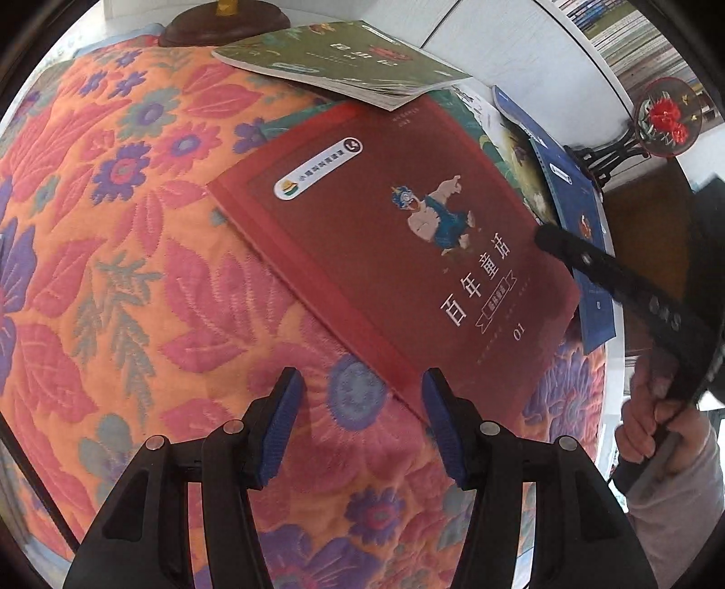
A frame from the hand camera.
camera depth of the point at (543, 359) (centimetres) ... 17
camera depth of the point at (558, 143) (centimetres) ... 35
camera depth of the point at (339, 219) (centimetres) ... 13
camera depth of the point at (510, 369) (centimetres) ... 16
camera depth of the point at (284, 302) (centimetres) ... 13
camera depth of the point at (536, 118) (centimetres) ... 32
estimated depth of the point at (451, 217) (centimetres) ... 15
